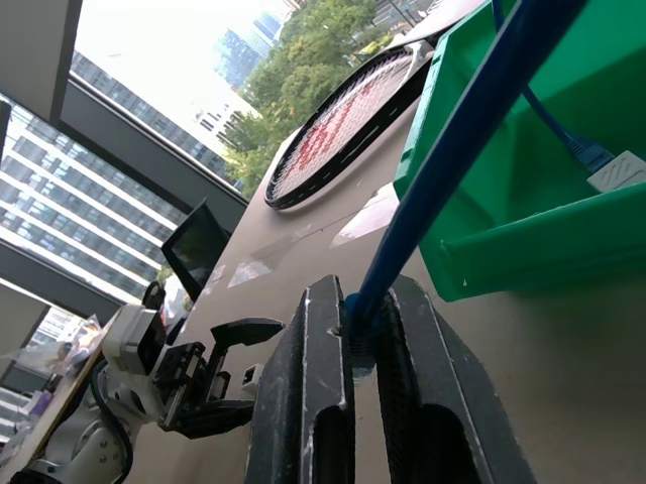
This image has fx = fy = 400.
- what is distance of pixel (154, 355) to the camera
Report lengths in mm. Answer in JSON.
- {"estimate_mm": 312}
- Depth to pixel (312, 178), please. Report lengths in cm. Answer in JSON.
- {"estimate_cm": 53.3}
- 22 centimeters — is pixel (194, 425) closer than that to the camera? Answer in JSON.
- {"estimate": false}
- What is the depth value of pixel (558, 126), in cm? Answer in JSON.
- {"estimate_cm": 22.3}
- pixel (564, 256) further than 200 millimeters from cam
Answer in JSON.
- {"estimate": false}
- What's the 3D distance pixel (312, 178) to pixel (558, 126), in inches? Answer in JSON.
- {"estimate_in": 13.4}
